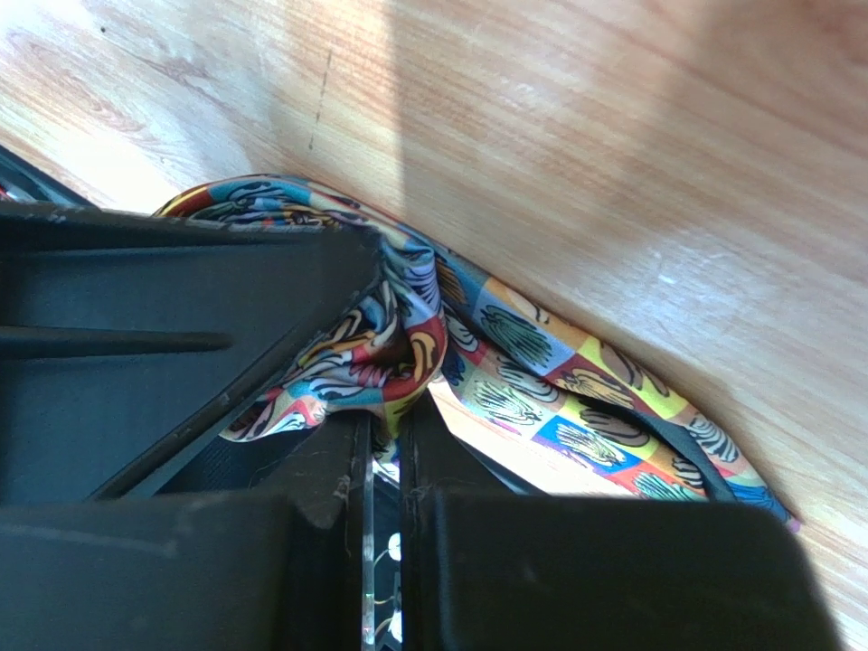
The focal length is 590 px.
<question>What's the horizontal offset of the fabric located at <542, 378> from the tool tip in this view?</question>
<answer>1.3 inches right</answer>
